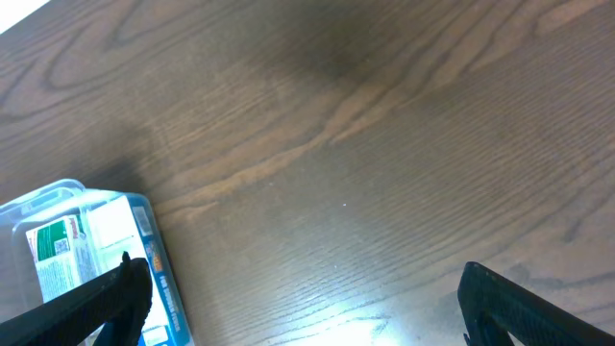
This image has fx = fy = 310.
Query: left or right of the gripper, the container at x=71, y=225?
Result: left
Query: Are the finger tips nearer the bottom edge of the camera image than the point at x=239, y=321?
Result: no
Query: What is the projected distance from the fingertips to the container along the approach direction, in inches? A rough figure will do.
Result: 7 in
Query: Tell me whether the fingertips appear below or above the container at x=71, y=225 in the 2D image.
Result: below
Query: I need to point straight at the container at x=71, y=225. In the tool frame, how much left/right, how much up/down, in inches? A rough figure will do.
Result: 9 in to the left, 4 in down
